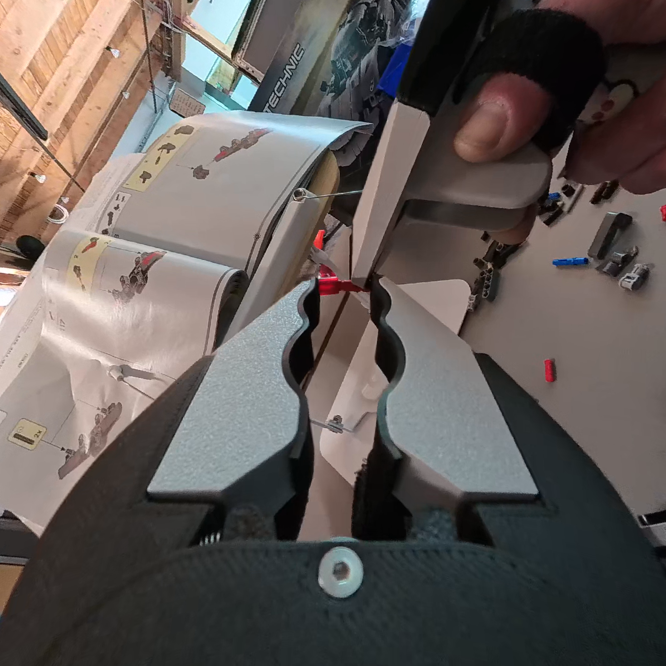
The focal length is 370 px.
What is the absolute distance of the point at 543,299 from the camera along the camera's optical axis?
0.27 metres

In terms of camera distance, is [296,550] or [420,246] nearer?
[296,550]

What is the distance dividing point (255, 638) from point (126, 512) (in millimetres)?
31

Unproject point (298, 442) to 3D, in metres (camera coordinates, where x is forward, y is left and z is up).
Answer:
(0.073, 0.007, -0.021)

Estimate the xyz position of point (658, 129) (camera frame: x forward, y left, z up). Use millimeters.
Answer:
(113, -107, 67)

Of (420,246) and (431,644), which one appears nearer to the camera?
(431,644)

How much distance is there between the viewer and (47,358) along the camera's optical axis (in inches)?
13.16

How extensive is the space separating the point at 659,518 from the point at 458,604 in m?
0.17

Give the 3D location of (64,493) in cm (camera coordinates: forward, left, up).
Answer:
(28.9, 20.3, -12.0)

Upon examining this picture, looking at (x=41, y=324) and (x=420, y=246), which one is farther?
(x=420, y=246)

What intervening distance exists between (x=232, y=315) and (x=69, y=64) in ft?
21.22

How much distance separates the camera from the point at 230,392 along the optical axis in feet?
0.28

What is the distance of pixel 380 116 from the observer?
0.63 meters

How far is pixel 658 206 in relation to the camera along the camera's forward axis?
0.22 meters

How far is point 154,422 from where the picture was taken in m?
0.08

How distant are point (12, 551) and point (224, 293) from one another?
2.615ft

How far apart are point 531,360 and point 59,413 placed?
373 mm

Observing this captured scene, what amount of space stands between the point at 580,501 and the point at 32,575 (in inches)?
3.35

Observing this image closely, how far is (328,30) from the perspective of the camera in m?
0.57

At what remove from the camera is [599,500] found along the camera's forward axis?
2.42 inches

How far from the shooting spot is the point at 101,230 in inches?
14.12

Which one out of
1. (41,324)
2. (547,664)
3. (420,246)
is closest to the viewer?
(547,664)

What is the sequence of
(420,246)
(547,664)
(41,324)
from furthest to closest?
(420,246) → (41,324) → (547,664)
